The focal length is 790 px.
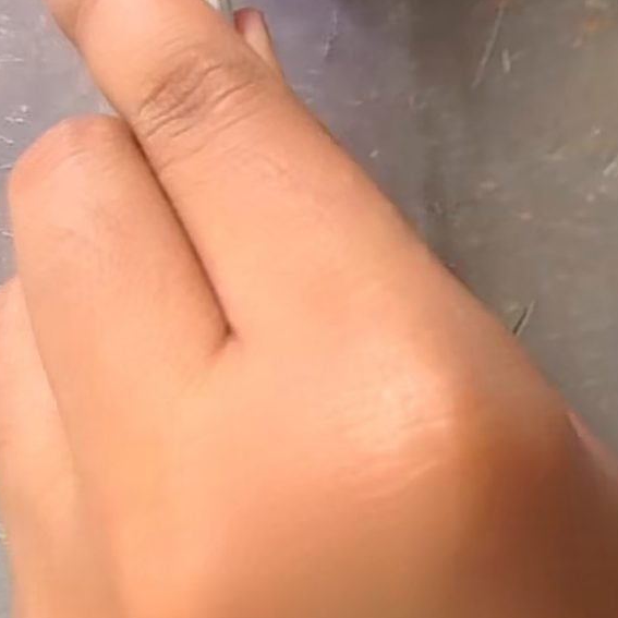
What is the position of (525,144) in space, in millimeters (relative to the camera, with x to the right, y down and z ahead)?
(54, -43, 215)

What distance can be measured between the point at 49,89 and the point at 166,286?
15.0cm

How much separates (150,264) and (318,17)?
0.541 feet

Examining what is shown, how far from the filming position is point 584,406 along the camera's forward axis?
0.196m

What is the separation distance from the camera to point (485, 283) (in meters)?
0.201

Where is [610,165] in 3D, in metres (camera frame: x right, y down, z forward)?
(0.074, -0.036, 0.214)

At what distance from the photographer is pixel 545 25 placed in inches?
8.91

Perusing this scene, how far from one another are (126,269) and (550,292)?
14.9 cm

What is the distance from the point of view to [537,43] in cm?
22.5

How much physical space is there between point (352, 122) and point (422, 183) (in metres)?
0.024

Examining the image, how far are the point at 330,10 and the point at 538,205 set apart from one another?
0.250 feet

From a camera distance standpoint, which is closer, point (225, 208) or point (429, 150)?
point (225, 208)

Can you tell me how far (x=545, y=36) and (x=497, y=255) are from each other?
6.7cm

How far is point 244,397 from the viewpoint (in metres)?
0.065

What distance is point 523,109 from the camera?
0.715 ft

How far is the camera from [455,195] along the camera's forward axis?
0.680ft

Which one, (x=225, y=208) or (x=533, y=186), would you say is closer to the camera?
(x=225, y=208)

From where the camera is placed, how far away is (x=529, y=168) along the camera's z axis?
212 millimetres

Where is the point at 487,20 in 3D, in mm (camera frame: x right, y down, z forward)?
(47, -79, 225)

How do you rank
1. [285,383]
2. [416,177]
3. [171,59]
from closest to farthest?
[285,383] → [171,59] → [416,177]

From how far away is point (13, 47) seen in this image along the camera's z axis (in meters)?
0.203

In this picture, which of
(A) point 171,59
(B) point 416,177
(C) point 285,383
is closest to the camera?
(C) point 285,383

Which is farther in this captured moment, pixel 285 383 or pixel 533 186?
pixel 533 186
